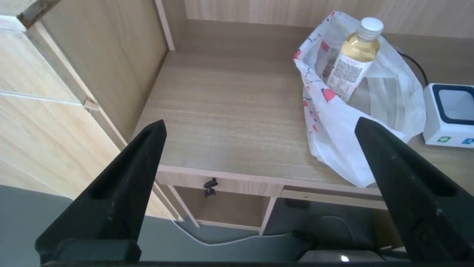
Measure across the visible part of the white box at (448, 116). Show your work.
Actual span ≈ 11.5 cm
Opposite edges: (448, 145), (449, 84)
Span in the image = √((449 − 448)² + (145 − 84)²) = 61 px
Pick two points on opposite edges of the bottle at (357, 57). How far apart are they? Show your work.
Actual span ≈ 5.7 cm
Opposite edges: (341, 48), (370, 65)
Span in the image = √((370 − 341)² + (65 − 48)²) = 34 px
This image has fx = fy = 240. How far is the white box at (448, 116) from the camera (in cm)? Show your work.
Distance from the camera = focal length × actual span / span in the image = 240 × 11.5 / 61 = 45.2 cm
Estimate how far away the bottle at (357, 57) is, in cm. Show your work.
Distance from the camera = focal length × actual span / span in the image = 240 × 5.7 / 34 = 40.2 cm
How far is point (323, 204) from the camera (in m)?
1.07
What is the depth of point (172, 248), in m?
0.98
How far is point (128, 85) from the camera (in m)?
0.47
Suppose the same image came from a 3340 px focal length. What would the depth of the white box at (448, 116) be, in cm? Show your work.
Distance from the camera = focal length × actual span / span in the image = 3340 × 11.5 / 61 = 629.7 cm
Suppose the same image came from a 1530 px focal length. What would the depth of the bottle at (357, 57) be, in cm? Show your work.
Distance from the camera = focal length × actual span / span in the image = 1530 × 5.7 / 34 = 256.5 cm
